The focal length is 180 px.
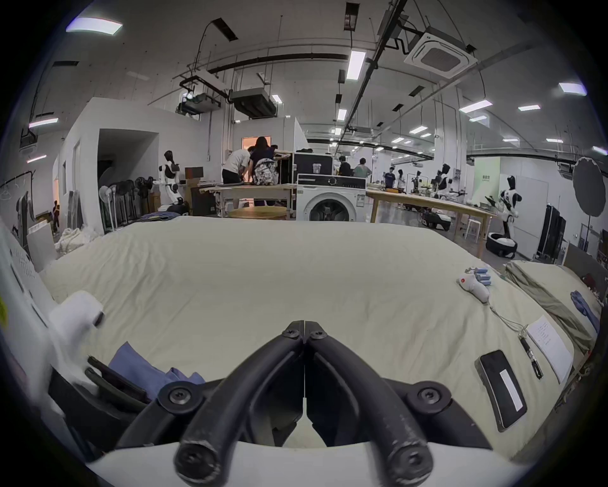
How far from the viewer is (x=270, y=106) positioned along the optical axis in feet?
15.985

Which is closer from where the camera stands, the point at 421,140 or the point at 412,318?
the point at 412,318

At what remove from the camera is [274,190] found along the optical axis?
167.9cm

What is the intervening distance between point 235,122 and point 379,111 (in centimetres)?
669.3

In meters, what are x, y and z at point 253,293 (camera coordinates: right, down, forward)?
(-0.115, 0.113, 0.391)

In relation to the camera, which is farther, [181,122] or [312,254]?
[181,122]

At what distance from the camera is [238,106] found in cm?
435.6

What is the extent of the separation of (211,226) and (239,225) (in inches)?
6.18

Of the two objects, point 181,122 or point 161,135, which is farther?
point 181,122

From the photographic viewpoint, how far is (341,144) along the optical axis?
23.782ft

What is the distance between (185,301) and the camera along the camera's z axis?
1.090 feet

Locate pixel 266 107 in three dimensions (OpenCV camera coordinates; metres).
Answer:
(-1.213, -4.434, 4.683)

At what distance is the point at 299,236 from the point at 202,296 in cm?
49.3

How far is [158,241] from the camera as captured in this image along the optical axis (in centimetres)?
62.0

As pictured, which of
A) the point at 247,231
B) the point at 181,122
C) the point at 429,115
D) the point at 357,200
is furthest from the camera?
the point at 429,115

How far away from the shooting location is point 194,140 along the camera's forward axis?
474.7 cm

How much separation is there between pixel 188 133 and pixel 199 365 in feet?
21.982

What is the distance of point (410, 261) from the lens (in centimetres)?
56.3

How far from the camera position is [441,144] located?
15.006 ft

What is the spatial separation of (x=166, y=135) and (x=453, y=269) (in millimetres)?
6282

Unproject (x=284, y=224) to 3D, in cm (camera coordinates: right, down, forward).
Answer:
(-10.7, -10.7, 97.1)

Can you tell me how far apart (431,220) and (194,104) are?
24.289 feet

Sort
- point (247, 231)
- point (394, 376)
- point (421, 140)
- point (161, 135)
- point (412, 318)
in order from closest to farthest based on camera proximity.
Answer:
point (394, 376) → point (412, 318) → point (247, 231) → point (161, 135) → point (421, 140)
